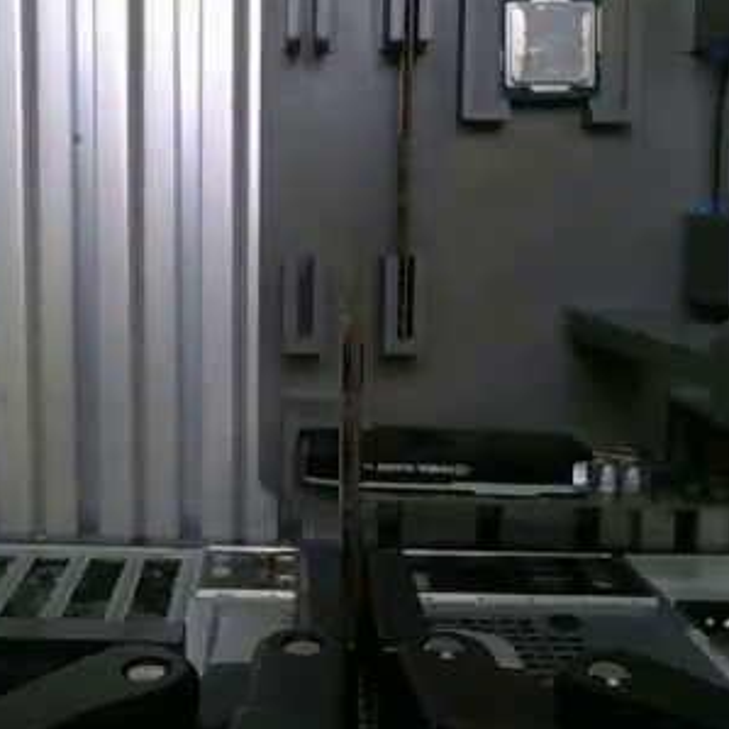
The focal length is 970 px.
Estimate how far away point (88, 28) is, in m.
0.35
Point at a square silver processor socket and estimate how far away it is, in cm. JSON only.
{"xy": [549, 30], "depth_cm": 33.9}
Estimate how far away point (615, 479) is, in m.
0.30
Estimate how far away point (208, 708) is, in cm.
10.8
